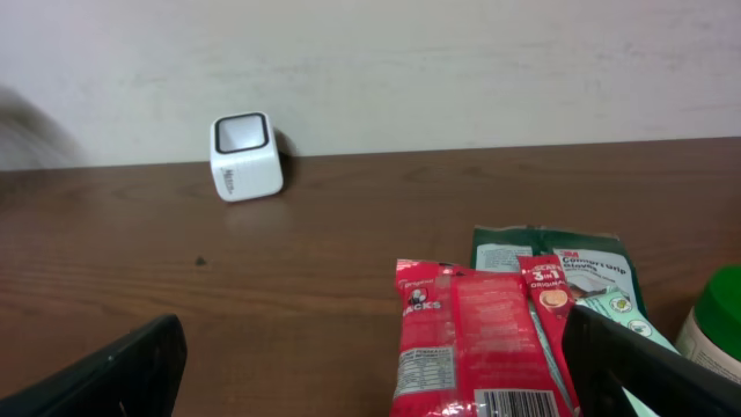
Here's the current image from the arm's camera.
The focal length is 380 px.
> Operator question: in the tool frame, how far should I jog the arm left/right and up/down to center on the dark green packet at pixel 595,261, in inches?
You'd move 7.9 inches to the right and 4.3 inches down.
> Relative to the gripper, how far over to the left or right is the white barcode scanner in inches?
That's 6.2 inches to the left.
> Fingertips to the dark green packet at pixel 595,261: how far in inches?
12.3 inches, roughly.
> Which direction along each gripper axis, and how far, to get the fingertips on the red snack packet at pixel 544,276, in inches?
In the gripper's own frame, the offset from the fingertips to the red snack packet at pixel 544,276 is 5.2 inches to the right, 3.6 inches down and 6.4 inches forward.
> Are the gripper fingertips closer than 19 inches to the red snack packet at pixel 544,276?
Yep
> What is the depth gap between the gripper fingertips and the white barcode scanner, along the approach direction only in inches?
Still 15.3 inches.
